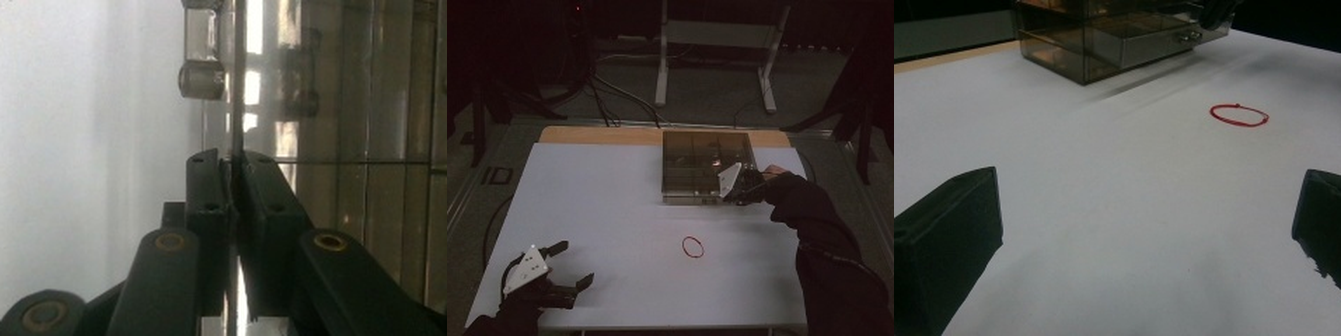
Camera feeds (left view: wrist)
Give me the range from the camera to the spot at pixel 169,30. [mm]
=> Maybe 153 millimeters.
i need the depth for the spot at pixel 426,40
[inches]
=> It's about 6.9 inches away.
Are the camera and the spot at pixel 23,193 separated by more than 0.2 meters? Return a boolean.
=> False
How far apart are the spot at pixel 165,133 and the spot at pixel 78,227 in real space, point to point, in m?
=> Close to 0.051 meters.
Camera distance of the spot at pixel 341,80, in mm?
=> Its depth is about 167 millimeters.
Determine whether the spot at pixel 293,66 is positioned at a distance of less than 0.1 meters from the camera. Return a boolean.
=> False
